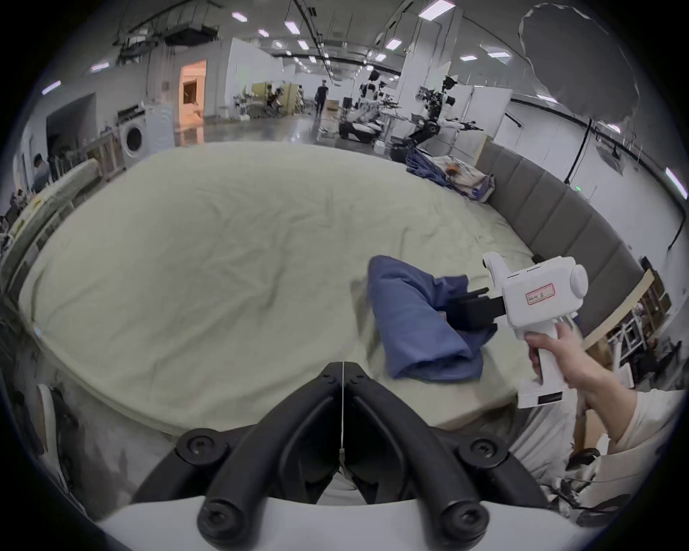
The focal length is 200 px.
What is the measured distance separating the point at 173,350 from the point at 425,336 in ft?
0.99

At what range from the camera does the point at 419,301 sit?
0.827 feet

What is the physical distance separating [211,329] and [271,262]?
139 millimetres

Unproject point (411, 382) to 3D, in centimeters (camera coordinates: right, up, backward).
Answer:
(8.1, -13.0, -22.1)

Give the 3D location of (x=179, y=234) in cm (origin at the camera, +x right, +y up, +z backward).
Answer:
(-31.9, 8.2, -30.5)

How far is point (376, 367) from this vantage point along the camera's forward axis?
227 millimetres

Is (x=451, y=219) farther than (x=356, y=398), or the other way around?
(x=451, y=219)

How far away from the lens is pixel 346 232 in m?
0.41

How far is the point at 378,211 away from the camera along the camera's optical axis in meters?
0.50

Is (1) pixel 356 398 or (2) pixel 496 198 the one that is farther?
(2) pixel 496 198

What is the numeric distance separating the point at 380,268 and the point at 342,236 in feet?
0.46

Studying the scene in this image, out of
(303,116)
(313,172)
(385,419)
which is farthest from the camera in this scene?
(303,116)

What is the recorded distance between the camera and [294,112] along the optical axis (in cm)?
494.2

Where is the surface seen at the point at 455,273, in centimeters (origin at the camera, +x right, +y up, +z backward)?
(23.9, 0.7, -39.8)

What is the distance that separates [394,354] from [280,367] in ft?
0.42

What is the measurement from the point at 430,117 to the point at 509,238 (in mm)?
2343

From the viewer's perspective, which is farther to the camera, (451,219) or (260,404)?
(451,219)

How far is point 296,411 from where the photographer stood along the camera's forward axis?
6.2 centimetres

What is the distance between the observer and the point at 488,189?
0.85 metres

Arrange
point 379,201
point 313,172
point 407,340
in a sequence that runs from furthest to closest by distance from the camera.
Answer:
point 313,172 > point 379,201 > point 407,340

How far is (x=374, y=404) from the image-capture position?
0.216 ft

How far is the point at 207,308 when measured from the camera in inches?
8.95

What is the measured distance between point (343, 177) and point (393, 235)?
32.8 centimetres
